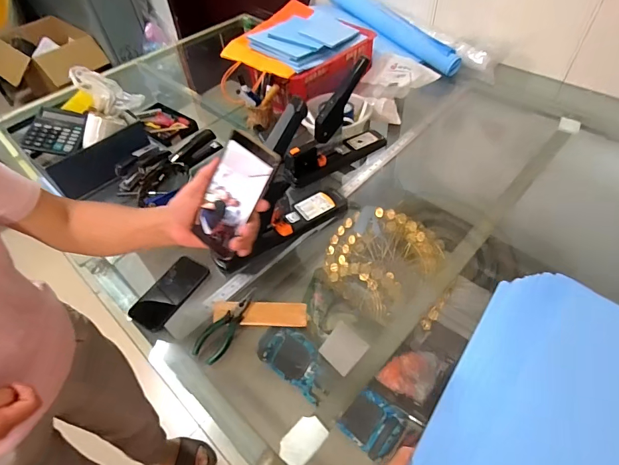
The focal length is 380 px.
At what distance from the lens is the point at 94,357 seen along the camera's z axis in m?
0.883

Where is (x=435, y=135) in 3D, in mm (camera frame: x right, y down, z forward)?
(575, -441, 1742)

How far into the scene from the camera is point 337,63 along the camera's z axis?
1117 mm

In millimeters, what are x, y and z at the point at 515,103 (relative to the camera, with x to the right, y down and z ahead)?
(758, -476, 1407)

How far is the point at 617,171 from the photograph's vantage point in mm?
1440

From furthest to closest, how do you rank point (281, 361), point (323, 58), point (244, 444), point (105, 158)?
point (281, 361), point (323, 58), point (105, 158), point (244, 444)

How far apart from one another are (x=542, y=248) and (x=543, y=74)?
892mm

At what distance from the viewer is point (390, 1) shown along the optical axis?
1.526 meters

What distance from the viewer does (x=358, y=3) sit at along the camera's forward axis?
1.414 meters

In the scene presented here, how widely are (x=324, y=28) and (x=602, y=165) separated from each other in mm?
1186

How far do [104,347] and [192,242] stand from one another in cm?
54.0

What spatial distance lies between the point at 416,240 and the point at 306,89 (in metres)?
0.745

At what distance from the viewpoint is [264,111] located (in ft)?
3.590

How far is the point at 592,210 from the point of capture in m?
1.579

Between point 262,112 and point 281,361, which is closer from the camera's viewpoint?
point 262,112

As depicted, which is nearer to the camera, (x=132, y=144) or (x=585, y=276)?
(x=132, y=144)

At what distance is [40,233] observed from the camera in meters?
0.648

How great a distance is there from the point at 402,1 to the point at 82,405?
5.574 ft

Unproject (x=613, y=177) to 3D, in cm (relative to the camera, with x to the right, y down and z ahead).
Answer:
(116.7, -21.3, 146.5)

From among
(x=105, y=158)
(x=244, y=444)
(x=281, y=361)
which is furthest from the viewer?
(x=281, y=361)

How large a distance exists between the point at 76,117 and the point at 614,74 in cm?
162.4

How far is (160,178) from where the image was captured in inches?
40.11
